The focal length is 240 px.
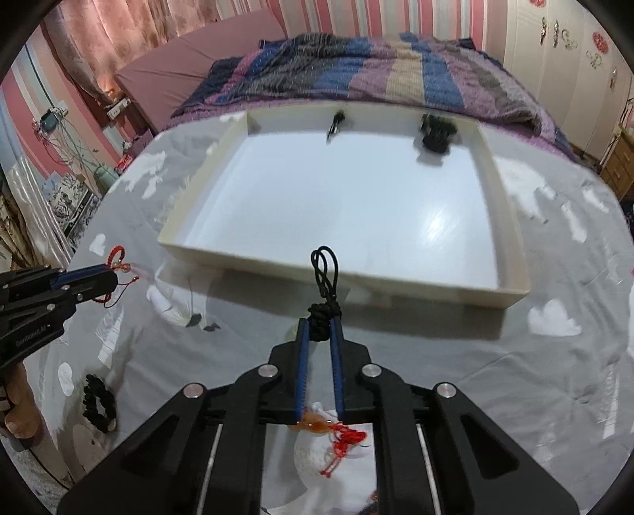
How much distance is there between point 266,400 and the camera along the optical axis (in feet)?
0.210

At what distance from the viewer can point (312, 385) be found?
0.158 metres

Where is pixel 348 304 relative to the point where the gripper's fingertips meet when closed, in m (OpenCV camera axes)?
(0.022, -0.002, 0.054)

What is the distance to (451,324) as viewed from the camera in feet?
0.530

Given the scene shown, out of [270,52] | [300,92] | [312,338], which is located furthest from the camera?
[270,52]

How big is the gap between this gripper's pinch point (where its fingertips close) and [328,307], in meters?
0.014

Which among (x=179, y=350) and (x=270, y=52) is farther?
(x=270, y=52)

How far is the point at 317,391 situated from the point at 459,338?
11.2 centimetres

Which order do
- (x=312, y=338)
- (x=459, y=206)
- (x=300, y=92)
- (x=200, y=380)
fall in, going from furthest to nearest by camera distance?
(x=300, y=92) > (x=459, y=206) > (x=200, y=380) > (x=312, y=338)

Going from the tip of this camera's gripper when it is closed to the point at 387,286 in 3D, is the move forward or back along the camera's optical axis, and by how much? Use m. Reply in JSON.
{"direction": "forward", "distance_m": 0.037}

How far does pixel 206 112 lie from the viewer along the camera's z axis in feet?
3.381

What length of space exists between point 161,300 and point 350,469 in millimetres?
229

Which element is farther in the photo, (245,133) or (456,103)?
(456,103)

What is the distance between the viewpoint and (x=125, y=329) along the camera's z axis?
200 mm

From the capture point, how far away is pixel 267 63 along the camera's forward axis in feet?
3.739

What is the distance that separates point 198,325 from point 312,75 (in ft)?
4.037

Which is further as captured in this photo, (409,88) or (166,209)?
(409,88)

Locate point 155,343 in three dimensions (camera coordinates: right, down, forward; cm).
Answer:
(-15.7, 8.1, 18.9)

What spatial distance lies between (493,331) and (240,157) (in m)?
0.347

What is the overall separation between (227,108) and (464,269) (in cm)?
127.7

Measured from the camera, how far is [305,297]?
0.627ft

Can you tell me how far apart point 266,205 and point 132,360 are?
0.222 meters

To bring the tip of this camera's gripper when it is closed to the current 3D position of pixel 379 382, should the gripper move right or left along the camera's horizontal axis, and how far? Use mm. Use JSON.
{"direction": "right", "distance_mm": 18}

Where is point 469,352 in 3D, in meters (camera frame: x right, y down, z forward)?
(0.114, 0.069, 0.148)

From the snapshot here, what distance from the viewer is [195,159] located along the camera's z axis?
1.055 feet

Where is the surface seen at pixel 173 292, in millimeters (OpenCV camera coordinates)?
(-144, 33, 212)

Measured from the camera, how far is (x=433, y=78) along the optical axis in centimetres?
80.6
